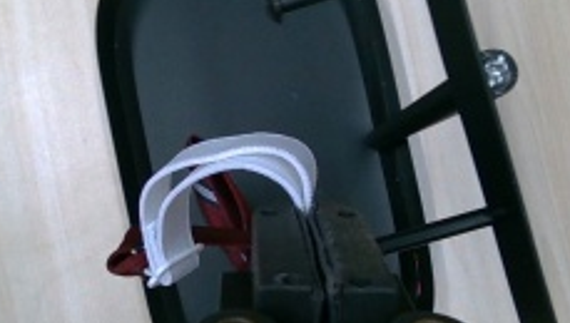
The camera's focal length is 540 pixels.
Query: Give me the range from the camera to the spot at pixel [38, 217]. Report lengths in inches. No need to be exact. Leave out the unit.
Result: 12
Query: Give me the range from the camera to the spot at pixel [220, 98]. Report lengths in inches. No need to be exact. Leave out the unit.
Result: 13
Query: Give me the range from the camera to the spot at pixel [528, 170]. Report lengths in inches. No need to be exact. Leave out the unit.
Result: 13
Query: Give me the range from the camera to the spot at pixel [165, 3]. Report lengths in inches. No need to be exact. Leave out the unit.
Result: 13
Query: Give me the range from the camera to the spot at pixel [123, 95]. Report lengths in inches. No need to be exact. Leave out the unit.
Result: 12
Query: Give me the range from the camera to the spot at pixel [337, 38]. Report lengths in inches. No need to be exact. Leave out the unit.
Result: 13
